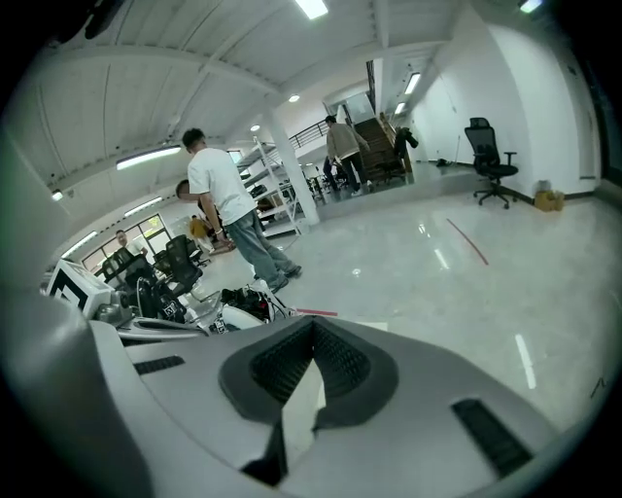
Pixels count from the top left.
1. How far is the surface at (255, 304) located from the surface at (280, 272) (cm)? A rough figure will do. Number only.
58
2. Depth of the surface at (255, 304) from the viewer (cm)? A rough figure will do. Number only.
92
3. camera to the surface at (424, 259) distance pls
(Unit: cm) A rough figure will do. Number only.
104
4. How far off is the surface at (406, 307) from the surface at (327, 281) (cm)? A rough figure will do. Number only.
71
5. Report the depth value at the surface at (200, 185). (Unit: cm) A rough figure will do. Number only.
93
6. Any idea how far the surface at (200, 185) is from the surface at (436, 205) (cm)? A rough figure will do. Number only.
281
